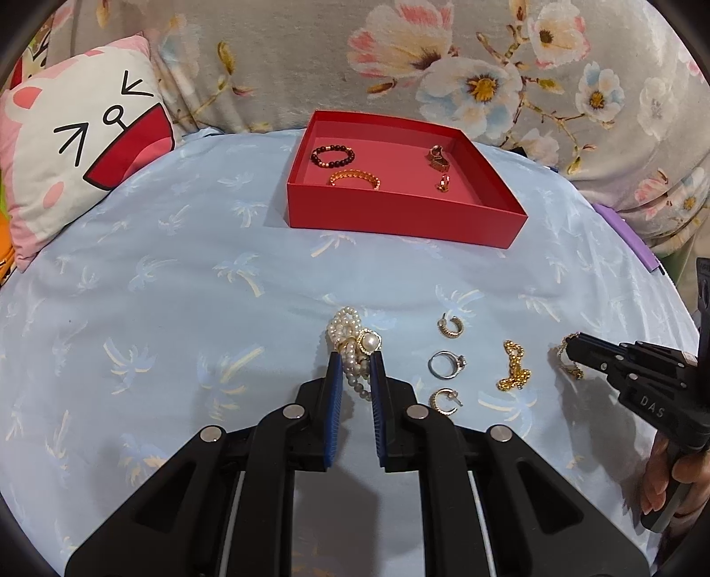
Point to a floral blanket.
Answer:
(488, 67)

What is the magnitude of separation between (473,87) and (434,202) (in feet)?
1.242

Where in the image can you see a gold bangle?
(355, 179)

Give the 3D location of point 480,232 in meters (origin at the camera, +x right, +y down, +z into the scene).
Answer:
(0.128, -0.057, 0.255)

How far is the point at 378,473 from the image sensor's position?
11.7cm

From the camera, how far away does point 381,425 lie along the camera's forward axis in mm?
75

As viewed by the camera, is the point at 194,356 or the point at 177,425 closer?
the point at 177,425

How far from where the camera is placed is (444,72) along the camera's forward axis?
1.200 ft

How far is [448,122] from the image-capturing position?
460mm

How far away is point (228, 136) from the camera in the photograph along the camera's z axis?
37.8 centimetres

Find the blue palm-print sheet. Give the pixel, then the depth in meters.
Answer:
(178, 311), 0.168 meters

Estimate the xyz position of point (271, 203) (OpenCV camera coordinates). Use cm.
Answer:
(-9.0, -9.2, 27.7)

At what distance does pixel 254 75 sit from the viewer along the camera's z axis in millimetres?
353

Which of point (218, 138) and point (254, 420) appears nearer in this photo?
point (254, 420)

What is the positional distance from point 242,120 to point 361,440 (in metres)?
0.554

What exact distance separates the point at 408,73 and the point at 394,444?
537 millimetres

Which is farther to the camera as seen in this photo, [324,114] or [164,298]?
[324,114]

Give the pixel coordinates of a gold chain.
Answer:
[514, 366]

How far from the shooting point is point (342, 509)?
0.102 meters

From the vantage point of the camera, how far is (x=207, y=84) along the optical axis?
347 mm

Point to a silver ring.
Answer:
[446, 365]

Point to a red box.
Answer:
(400, 218)

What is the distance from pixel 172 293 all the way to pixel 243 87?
0.424 metres
